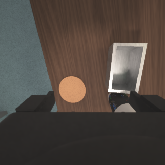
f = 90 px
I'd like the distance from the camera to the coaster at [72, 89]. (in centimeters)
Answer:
Looks like 32.0 centimeters.
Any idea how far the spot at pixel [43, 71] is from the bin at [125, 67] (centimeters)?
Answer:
125.1 centimeters or so.
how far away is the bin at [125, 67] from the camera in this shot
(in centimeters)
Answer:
Maybe 28.1 centimeters.
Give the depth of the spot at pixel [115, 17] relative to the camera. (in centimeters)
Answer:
The camera is 25.7 centimeters from the spot at pixel [115, 17].
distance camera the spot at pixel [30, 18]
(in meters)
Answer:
It's about 1.163 meters away.
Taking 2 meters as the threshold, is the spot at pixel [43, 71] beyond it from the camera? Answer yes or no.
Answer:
no
